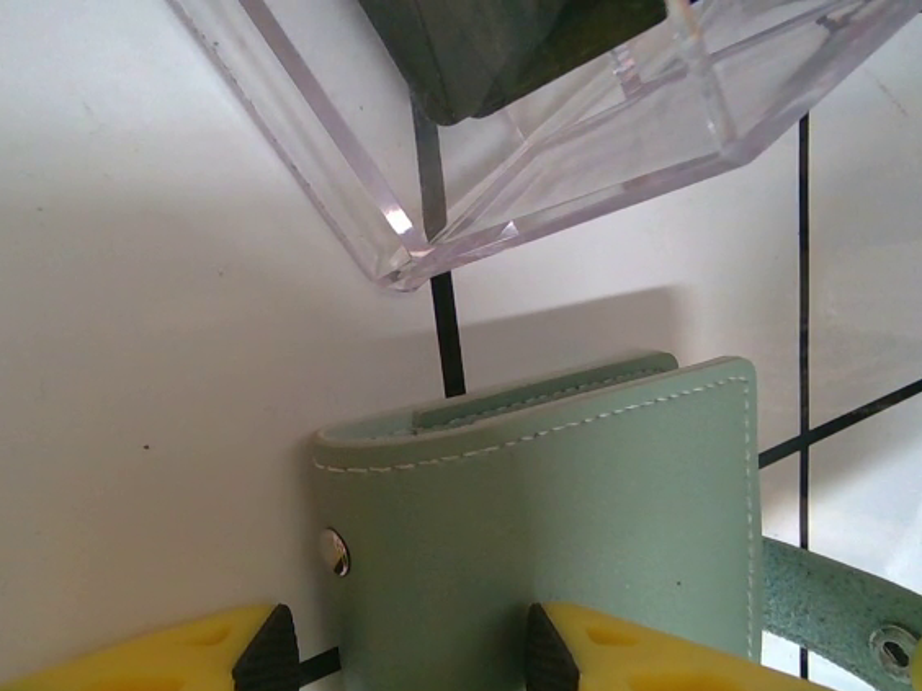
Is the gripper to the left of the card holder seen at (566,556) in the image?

Yes.

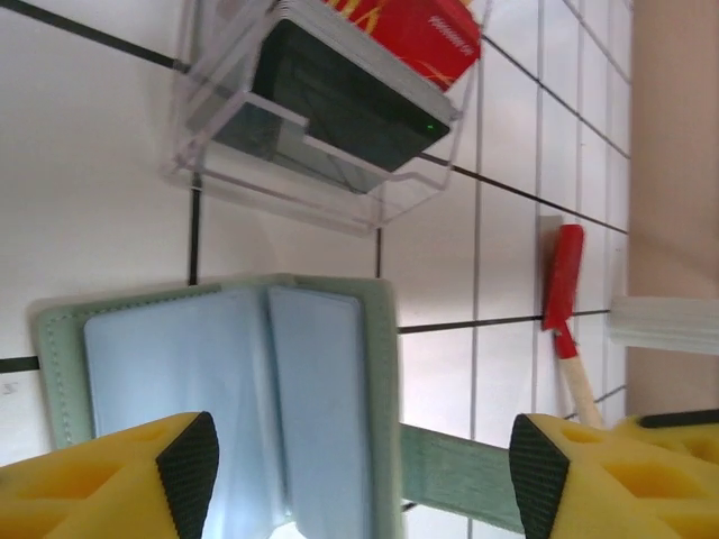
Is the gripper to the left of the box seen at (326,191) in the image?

No.

